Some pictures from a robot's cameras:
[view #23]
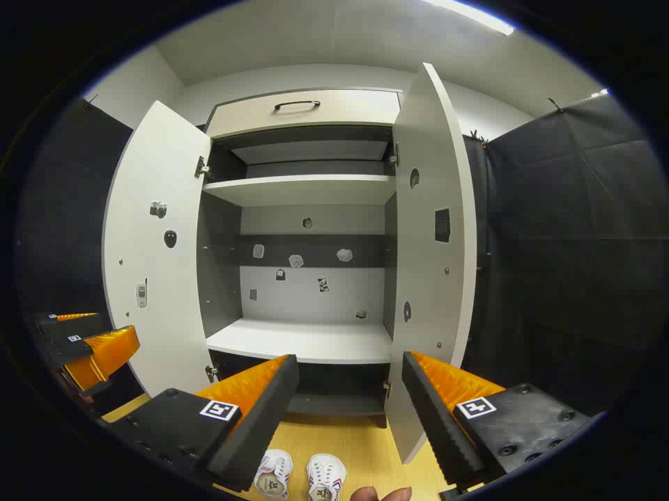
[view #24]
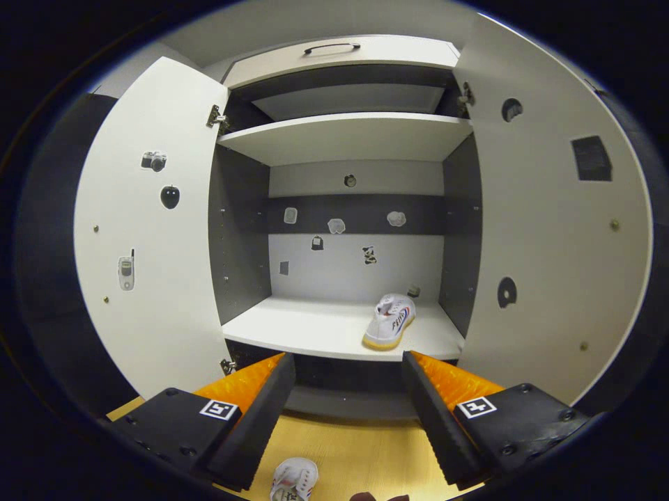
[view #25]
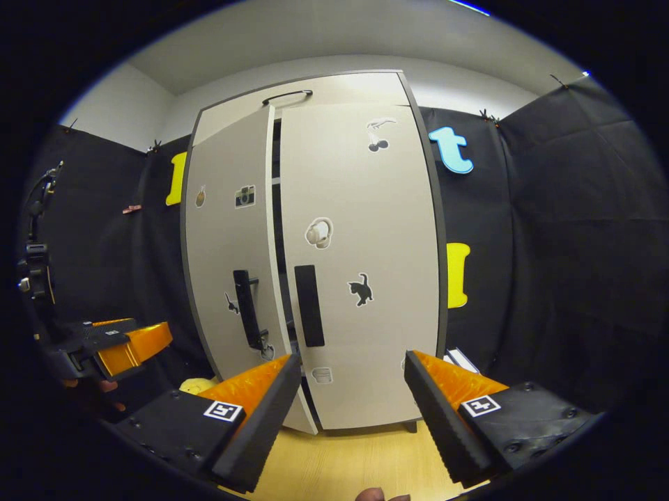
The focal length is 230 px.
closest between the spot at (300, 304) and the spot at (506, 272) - the spot at (300, 304)
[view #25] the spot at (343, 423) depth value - 37.7 cm
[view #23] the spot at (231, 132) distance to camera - 46.3 cm
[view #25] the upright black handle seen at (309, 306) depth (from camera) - 36.4 cm
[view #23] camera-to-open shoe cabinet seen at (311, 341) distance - 54.9 cm
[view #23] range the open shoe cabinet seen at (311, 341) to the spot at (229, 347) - 21.6 cm
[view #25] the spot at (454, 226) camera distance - 86.8 cm
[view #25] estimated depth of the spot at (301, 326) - 36.6 cm
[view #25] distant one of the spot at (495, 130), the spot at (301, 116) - the spot at (495, 130)
